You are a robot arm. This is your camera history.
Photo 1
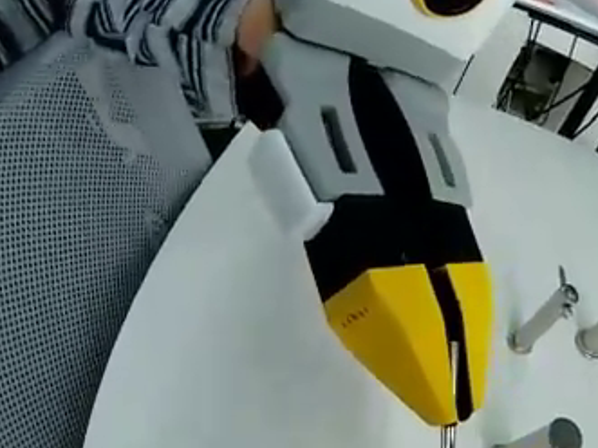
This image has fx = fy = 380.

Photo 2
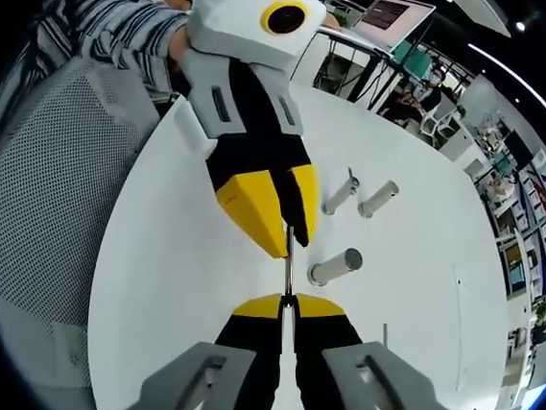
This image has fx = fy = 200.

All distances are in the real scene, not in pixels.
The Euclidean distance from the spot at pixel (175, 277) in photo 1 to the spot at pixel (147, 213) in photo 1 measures 67mm.
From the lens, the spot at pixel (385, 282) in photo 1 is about 92mm away.
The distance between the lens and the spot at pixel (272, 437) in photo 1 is 173mm.
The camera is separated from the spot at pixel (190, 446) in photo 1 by 168mm.
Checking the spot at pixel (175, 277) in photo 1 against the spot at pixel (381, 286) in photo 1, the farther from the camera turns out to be the spot at pixel (175, 277) in photo 1.
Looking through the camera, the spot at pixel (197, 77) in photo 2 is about 87mm away.
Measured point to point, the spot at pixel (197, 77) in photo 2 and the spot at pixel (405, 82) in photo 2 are 2561mm apart.
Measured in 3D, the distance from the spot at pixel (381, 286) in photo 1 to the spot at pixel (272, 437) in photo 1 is 128mm.
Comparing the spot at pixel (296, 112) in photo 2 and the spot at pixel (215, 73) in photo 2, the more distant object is the spot at pixel (296, 112) in photo 2.
